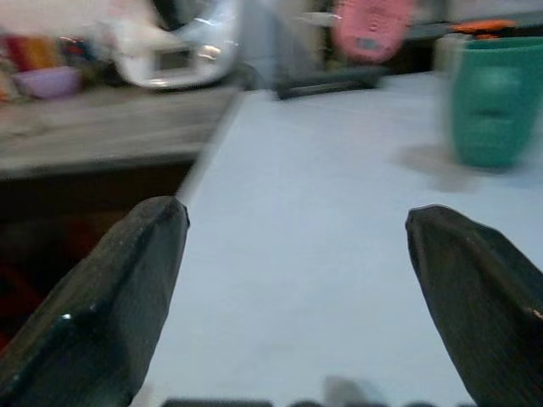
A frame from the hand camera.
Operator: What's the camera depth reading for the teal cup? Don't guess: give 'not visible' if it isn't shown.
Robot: 24.3 centimeters.
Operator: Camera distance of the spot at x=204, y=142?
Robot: 44.5 centimeters.
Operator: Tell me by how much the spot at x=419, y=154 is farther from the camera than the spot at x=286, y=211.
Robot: 6.7 centimeters.
